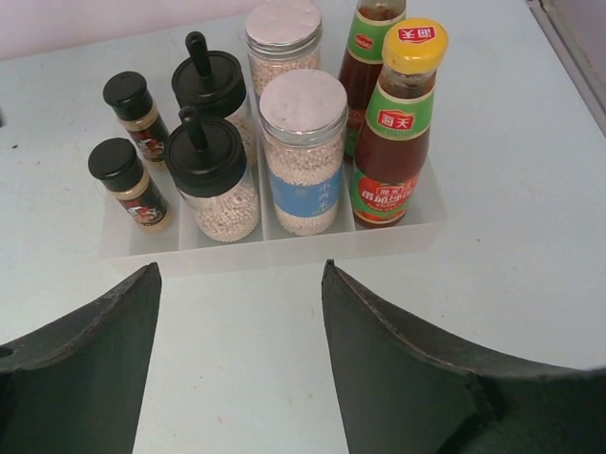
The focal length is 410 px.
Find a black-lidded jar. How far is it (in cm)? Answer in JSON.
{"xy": [117, 169], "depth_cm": 32.3}
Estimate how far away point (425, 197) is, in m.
0.37
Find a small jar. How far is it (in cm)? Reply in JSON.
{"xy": [303, 99], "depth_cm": 26.7}
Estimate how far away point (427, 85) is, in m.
0.24
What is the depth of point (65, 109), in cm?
52.3
